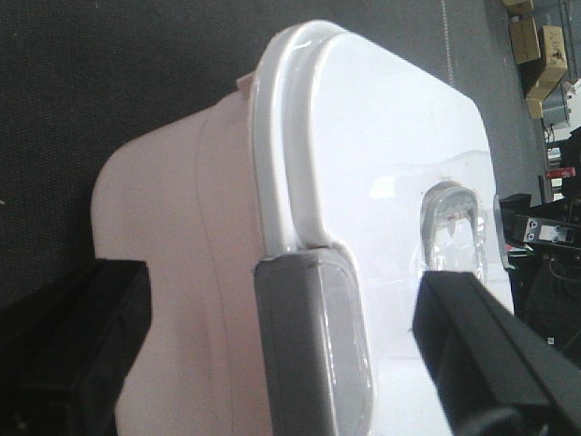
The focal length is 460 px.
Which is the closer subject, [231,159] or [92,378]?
[92,378]

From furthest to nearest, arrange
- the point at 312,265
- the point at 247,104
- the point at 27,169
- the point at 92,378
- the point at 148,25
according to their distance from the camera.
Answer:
the point at 148,25 → the point at 27,169 → the point at 247,104 → the point at 312,265 → the point at 92,378

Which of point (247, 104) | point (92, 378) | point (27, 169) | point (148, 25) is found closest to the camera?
point (92, 378)

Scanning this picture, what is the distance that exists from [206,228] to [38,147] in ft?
0.364

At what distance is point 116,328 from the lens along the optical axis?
9.4cm

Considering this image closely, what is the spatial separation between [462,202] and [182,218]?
0.187 metres

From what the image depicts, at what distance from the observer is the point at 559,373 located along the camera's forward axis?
7.7 cm

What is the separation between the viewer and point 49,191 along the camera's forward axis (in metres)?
0.222

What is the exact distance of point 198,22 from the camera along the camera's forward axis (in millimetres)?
334

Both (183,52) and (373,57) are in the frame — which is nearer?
(373,57)

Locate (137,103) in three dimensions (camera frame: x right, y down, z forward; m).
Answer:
(-0.092, -0.069, 0.274)

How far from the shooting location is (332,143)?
0.144 meters

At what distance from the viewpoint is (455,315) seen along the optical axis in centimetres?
9.3

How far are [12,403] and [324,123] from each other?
0.105 m

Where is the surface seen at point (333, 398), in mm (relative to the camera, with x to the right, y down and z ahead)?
(11, 47, 123)

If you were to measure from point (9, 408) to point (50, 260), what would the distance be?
16.6 centimetres

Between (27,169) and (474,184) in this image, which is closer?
(27,169)

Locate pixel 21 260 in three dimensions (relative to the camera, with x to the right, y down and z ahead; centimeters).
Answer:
(-12.2, 1.9, 20.9)

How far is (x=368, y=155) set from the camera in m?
0.166

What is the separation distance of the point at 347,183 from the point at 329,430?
0.236 ft

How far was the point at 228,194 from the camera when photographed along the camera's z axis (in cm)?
16.1

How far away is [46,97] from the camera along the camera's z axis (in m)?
0.227

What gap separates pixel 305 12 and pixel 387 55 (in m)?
0.297
